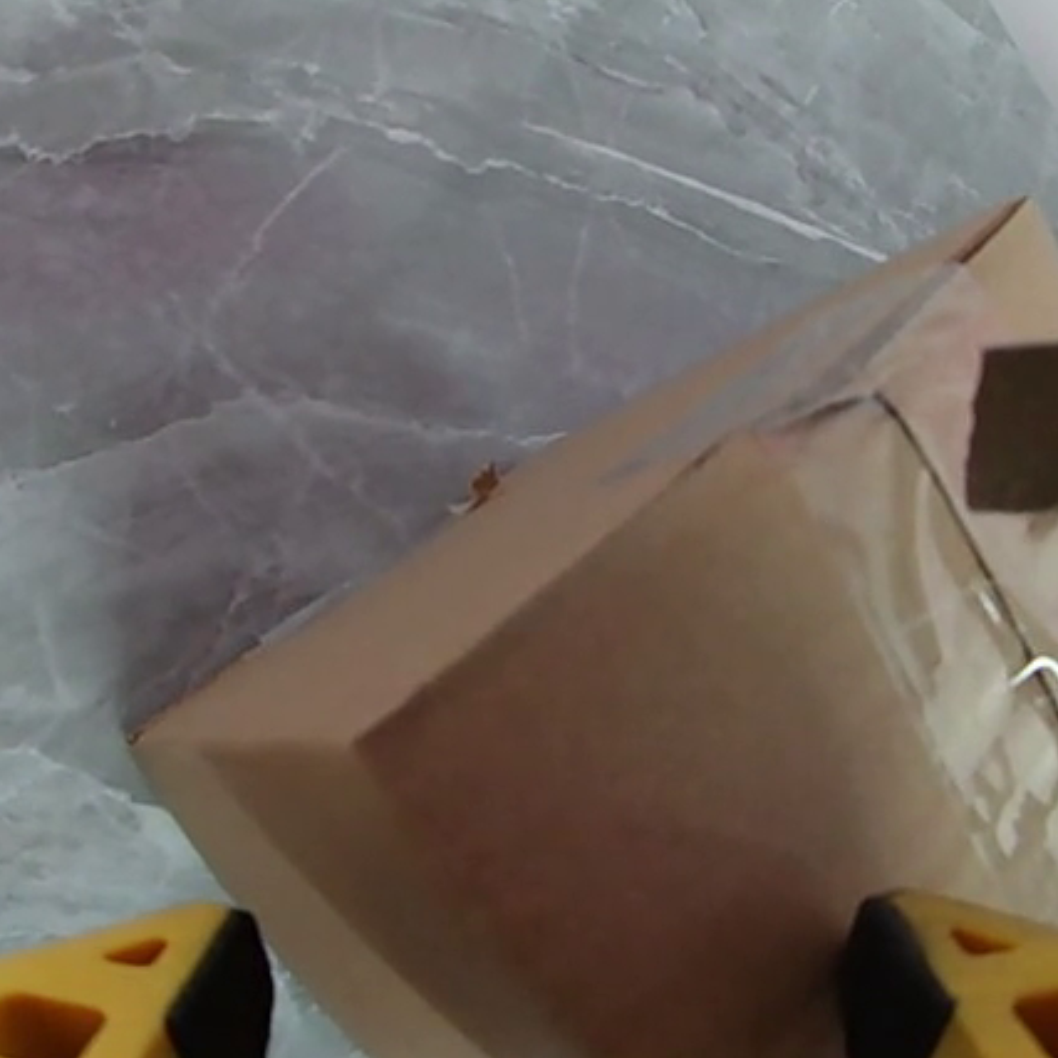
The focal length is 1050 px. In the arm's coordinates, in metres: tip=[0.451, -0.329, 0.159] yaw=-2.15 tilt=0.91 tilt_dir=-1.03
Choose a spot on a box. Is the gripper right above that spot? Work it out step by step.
Box: pixel (563, 804)
Where the gripper would land: (591, 948)
Gap right in the picture: about -0.008 m
Gap up in the picture: about 0.015 m
Picture right, in the arm's axes = (cos(yaw), sin(yaw)) = (cos(-2.15), sin(-2.15)) = (-0.547, -0.837)
Picture up, in the arm's axes = (-sin(yaw), cos(yaw)) = (0.837, -0.547)
Move = gap right * picture right + gap up * picture up = -0.008 * (-0.547, -0.837) + 0.015 * (0.837, -0.547) = (0.017, -0.002) m
Target = tip + move = (0.451, -0.329) + (0.017, -0.002) = (0.468, -0.331) m
Length of the move = sqrt(0.017^2 + (-0.002)^2) = 0.017 m
Lined up (within 0.02 m)? 0.017 < 0.02, so yes
